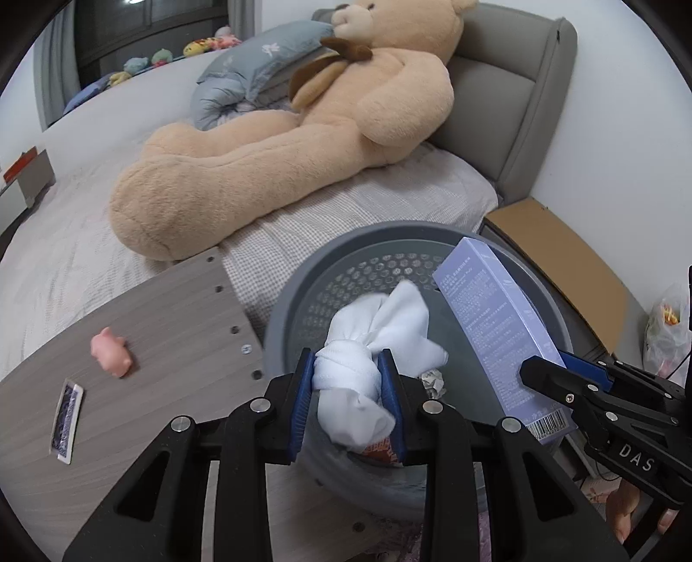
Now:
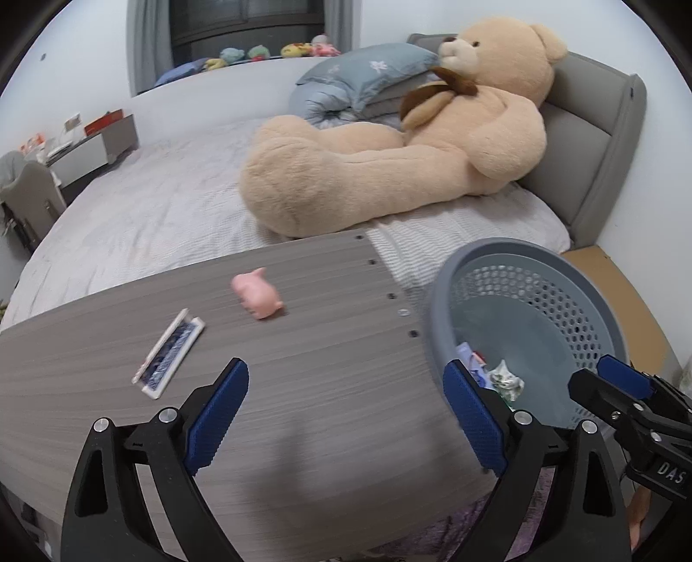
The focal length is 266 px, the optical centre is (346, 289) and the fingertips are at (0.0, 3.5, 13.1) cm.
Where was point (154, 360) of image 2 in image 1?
[57, 429]
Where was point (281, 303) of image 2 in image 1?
[129, 360]
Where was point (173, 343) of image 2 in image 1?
[66, 411]
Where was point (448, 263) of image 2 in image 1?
[294, 276]
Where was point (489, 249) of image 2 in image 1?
[362, 241]
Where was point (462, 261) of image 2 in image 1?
[317, 268]
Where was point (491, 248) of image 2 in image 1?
[364, 240]
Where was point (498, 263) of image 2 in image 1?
[380, 255]
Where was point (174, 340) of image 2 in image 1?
[66, 409]
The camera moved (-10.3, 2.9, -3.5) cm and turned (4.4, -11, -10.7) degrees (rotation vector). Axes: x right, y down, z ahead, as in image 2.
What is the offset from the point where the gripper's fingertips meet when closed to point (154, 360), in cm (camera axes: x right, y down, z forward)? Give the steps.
Match in image 1: (57, 429)
Lens distortion: too large to triangulate
Estimated depth ≈ 17.9 cm
Right of the camera ≈ -16.6 cm
Down from the camera ≈ 6.1 cm
Offset = (right, down, depth) - fingertips = (-16.6, 6.1, 17.9) - (0.0, 3.5, 13.1) = (-16.6, 2.6, 4.8) cm
Between the fingers? no
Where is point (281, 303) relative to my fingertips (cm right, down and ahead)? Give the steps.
Match in image 1: (129, 360)
Lens distortion: too large to triangulate
Estimated depth ≈ 22.9 cm
Right of the camera ≈ -5.8 cm
Down from the camera ≈ 1.2 cm
Offset = (right, down, depth) - fingertips = (-5.8, 1.2, 22.9) - (0.0, 3.5, 13.1) = (-5.8, -2.3, 9.8) cm
Between the fingers? no
